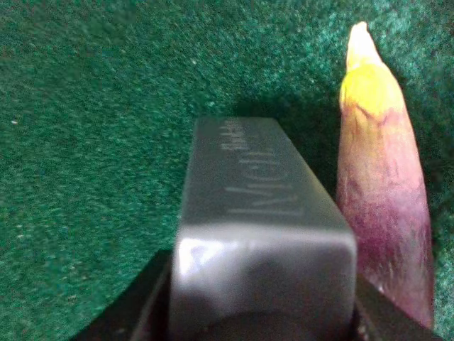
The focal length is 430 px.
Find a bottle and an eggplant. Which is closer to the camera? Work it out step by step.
Bottle: pixel (261, 213), depth: about 8.5 cm
Eggplant: pixel (384, 205), depth: about 15.0 cm
Comparison: 8.5 < 15.0
Answer: bottle
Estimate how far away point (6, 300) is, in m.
0.19
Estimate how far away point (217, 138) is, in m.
0.14
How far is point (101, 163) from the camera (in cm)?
17.8
